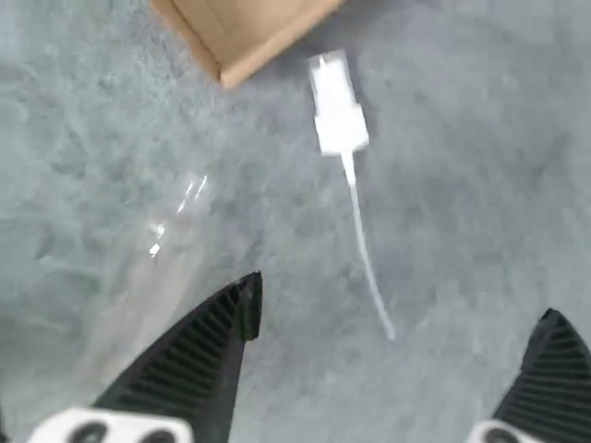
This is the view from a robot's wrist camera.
The z-distance from the camera to the bare bottle seen at (x=152, y=268) is 22 centimeters.
In this image, the depth of the spot at pixel (x=384, y=408) is roughly 27 centimeters.
In this image, the depth of the spot at pixel (x=311, y=319) is roughly 24 centimeters.
The spot at pixel (x=367, y=338) and the bare bottle seen at (x=152, y=268) sit about 13 centimeters from each other.
The camera is separated from the spot at pixel (x=45, y=345) by 23 centimeters.
